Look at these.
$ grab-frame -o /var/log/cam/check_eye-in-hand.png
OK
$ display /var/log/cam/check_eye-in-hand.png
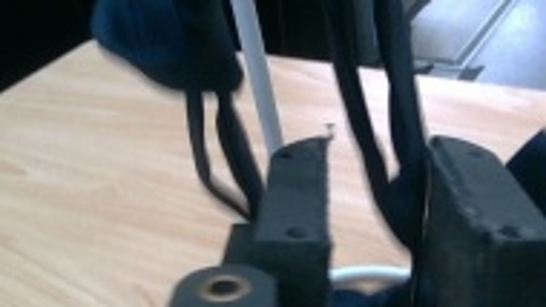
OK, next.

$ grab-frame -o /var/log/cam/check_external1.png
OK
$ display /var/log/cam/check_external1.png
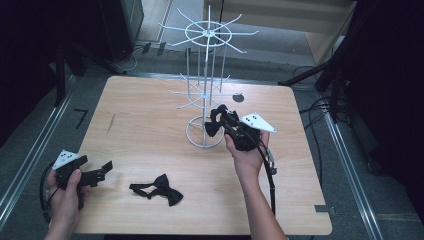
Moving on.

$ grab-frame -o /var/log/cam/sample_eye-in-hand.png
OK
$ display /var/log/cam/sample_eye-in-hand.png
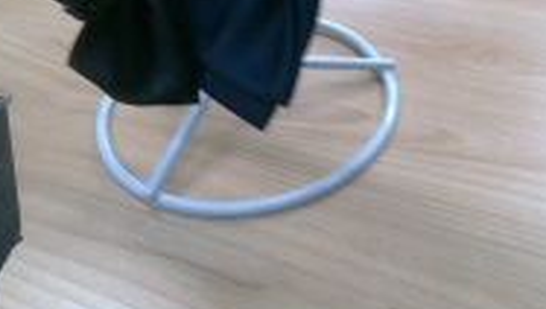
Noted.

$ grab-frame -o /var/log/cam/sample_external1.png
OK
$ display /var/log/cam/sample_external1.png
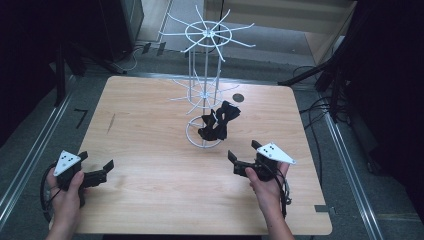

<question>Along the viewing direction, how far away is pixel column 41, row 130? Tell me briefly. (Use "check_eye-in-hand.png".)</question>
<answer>Looks like 489 mm.</answer>
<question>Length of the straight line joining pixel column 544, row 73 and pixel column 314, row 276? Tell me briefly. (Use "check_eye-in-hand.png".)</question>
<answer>Roughly 1717 mm.</answer>
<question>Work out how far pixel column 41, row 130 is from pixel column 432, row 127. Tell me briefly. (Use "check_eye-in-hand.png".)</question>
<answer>Around 292 mm.</answer>
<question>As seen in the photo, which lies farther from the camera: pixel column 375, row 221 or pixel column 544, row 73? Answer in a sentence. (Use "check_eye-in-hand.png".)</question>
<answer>The farther one is pixel column 544, row 73.</answer>
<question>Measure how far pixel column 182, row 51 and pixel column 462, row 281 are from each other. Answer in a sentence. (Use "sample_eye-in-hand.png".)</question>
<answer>I get 117 mm.</answer>
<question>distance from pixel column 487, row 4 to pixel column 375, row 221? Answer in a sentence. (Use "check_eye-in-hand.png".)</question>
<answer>That's roughly 1901 mm.</answer>
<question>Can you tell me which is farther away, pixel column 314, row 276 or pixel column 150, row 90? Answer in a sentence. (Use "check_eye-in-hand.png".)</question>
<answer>The farther one is pixel column 150, row 90.</answer>
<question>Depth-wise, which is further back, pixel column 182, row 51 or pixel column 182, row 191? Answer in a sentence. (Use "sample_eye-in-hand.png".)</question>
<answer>Pixel column 182, row 191 is the farther one.</answer>
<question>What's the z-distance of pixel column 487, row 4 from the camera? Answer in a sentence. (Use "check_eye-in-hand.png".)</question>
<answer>It's about 2031 mm away.</answer>
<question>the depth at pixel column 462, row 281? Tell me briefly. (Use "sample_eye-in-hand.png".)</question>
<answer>214 mm, roughly.</answer>
